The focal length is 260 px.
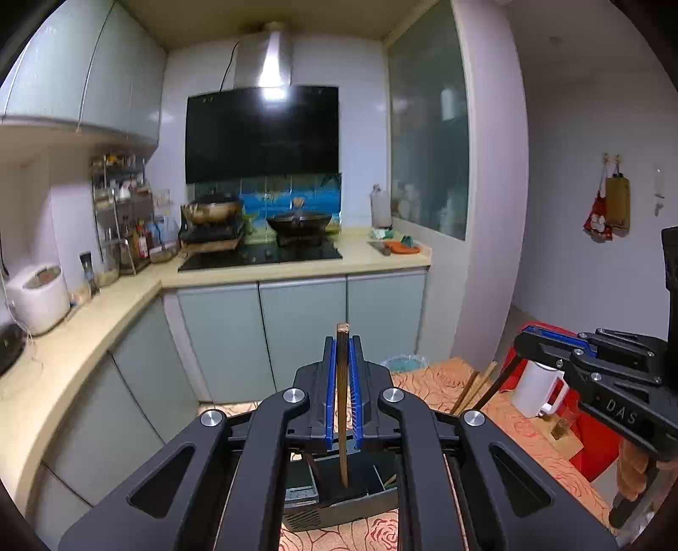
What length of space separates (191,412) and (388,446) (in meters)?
1.365

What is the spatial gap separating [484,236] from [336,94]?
42.33 inches

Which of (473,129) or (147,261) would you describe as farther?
(147,261)

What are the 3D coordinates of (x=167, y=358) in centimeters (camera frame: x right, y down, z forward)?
(-73.6, 33.0, 91.2)

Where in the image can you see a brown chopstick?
(342,407)

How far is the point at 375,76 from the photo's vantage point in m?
1.262

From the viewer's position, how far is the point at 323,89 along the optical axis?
1.147 m

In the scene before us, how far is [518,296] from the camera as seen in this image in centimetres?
203.4

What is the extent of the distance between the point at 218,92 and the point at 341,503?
164.3cm

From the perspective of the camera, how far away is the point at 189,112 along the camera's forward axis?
1026 mm

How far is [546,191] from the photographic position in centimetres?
154.7

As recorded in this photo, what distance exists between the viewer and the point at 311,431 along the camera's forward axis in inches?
2.62

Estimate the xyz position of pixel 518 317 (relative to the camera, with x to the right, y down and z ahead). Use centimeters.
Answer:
(173.1, 34.4, 207.0)

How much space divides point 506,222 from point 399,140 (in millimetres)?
796

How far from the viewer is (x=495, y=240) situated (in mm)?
863

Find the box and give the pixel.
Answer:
[339,500]

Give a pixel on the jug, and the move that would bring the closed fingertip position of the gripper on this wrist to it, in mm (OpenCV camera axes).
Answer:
[535,387], offset (628, 303, 474)

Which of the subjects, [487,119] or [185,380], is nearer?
[487,119]

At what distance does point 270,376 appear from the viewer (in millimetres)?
1197
